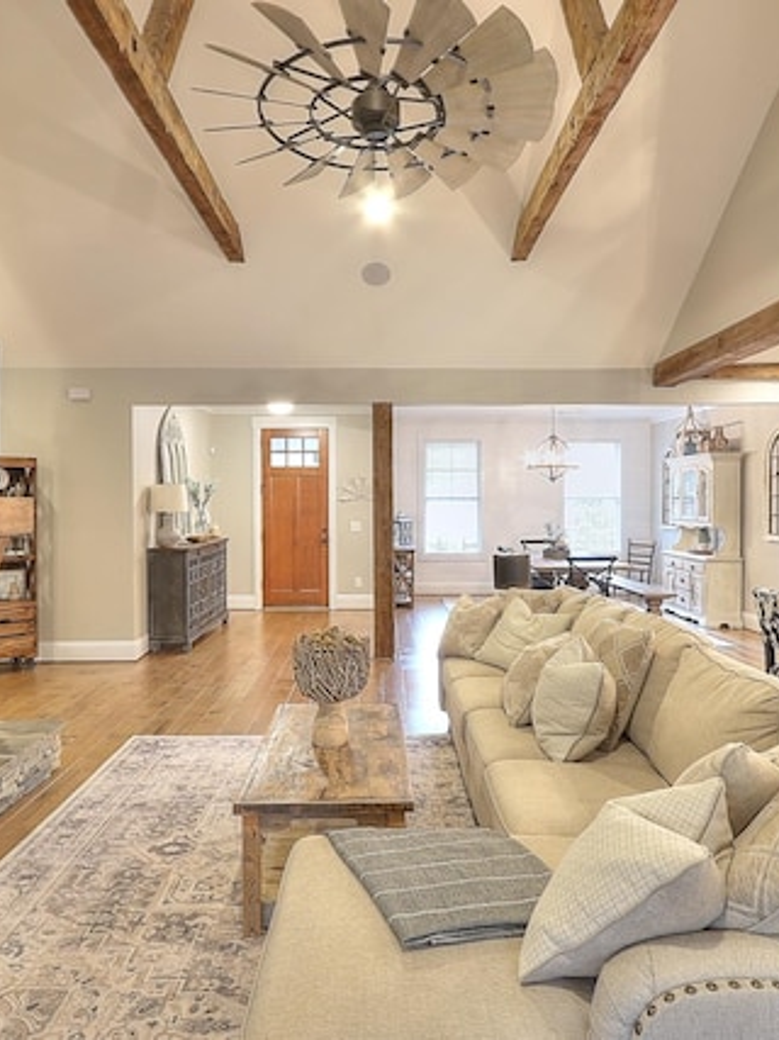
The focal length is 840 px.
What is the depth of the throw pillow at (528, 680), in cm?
339.3
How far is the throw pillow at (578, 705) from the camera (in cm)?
294.3
